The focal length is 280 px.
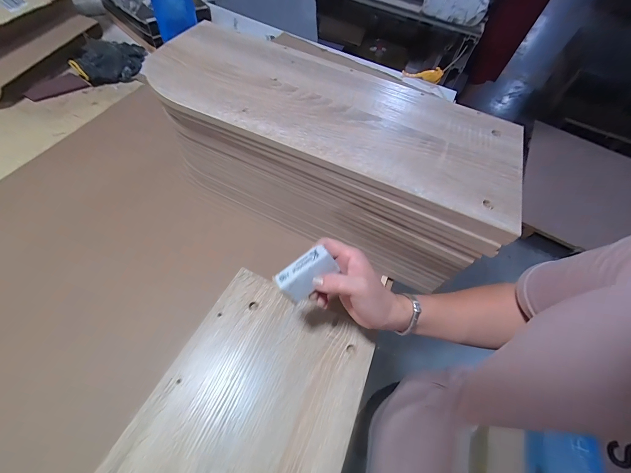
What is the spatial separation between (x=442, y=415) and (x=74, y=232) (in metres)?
0.614

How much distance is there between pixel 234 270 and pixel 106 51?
700mm

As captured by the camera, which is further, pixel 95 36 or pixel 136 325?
pixel 95 36

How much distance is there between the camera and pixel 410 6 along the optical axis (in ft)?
4.511

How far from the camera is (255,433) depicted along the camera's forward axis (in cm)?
35.1

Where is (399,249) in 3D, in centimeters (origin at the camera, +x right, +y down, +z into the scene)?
(13.4, 2.1, 45.7)

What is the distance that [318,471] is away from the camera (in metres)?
0.338

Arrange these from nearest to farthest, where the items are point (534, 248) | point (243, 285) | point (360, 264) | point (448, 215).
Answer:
point (360, 264), point (448, 215), point (243, 285), point (534, 248)

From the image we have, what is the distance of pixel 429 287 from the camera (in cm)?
50.2

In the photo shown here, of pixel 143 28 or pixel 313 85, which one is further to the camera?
pixel 143 28

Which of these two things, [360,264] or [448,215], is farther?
[448,215]

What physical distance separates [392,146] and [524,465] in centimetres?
35.3

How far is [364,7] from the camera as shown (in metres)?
1.448

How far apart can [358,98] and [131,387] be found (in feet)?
1.876

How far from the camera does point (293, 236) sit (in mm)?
554

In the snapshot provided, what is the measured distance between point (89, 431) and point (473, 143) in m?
0.673

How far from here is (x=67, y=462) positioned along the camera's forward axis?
0.352 metres

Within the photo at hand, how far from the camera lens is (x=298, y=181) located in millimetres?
436

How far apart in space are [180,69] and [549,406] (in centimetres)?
58.3

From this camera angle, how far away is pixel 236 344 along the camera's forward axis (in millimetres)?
404

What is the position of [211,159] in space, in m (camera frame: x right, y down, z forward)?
(-0.184, -0.137, 0.504)

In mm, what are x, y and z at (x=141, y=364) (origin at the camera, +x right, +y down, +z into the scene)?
(-284, 209, 465)

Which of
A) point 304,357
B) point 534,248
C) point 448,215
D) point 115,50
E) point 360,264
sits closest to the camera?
point 360,264
